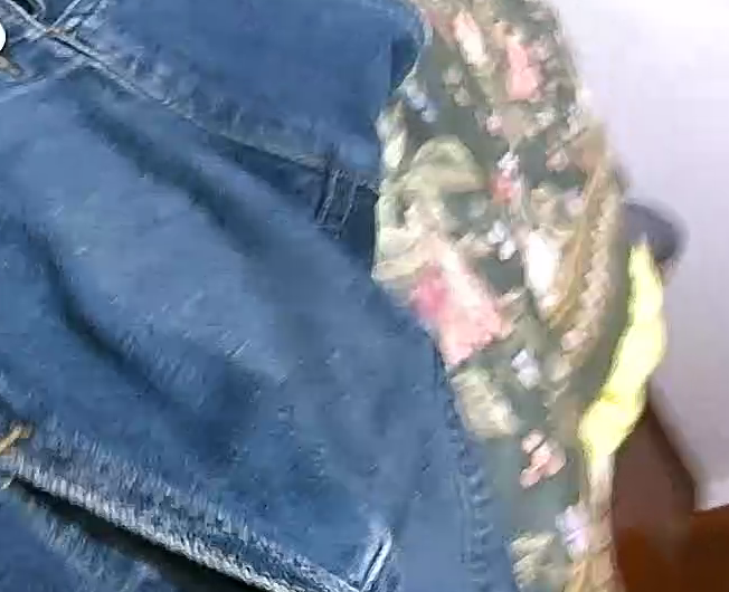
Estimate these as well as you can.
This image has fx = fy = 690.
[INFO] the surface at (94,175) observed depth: 6.9 inches
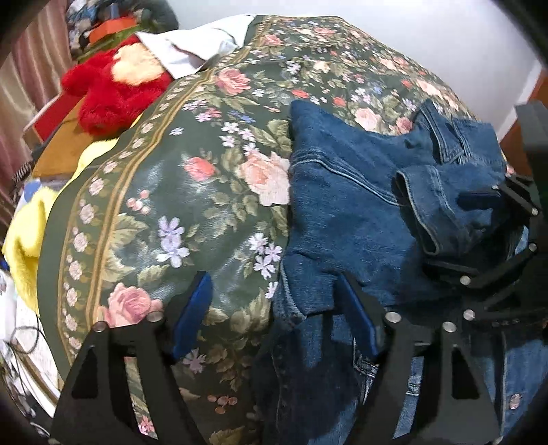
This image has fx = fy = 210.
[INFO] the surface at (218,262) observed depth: 4.7 inches
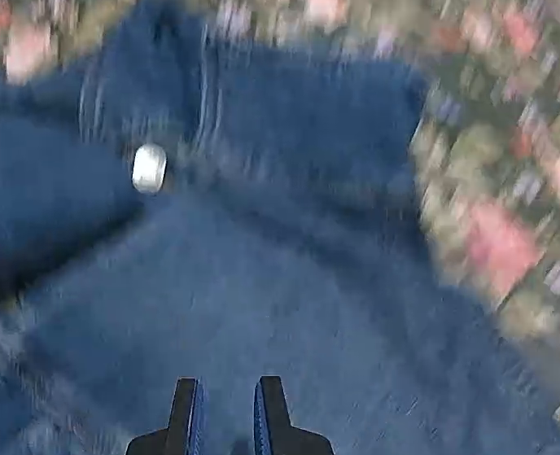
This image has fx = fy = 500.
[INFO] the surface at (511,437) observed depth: 7.4 inches
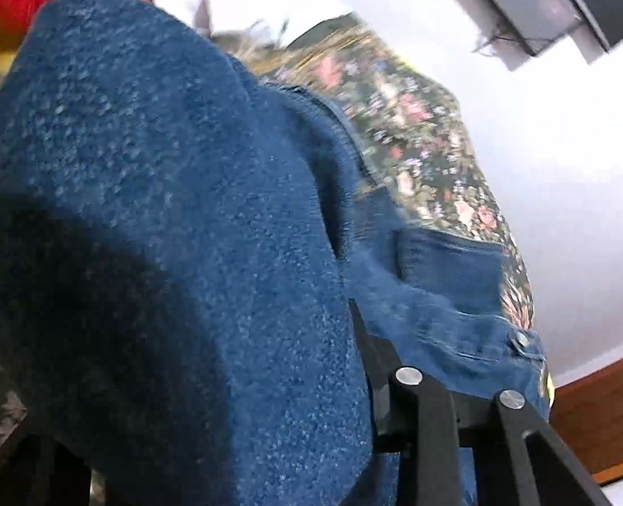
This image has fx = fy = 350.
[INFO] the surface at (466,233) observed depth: 22.5 inches
